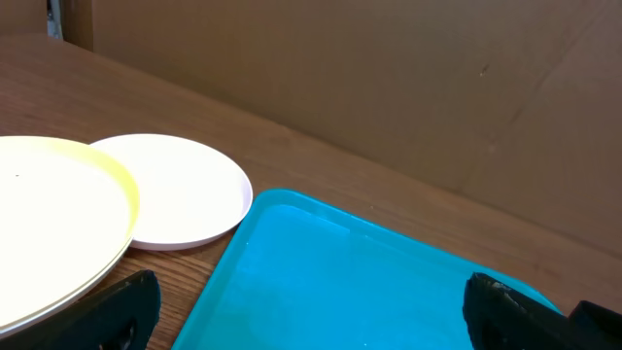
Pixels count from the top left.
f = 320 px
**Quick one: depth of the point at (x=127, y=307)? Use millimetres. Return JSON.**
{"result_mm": 79}

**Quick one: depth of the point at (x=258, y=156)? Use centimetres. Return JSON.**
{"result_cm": 48.2}

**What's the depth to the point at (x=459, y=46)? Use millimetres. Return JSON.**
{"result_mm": 501}

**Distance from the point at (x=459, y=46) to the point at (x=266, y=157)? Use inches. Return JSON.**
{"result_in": 13.9}

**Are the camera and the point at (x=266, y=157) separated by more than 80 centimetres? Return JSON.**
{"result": false}

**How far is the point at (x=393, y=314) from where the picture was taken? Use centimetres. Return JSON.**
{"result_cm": 31.4}

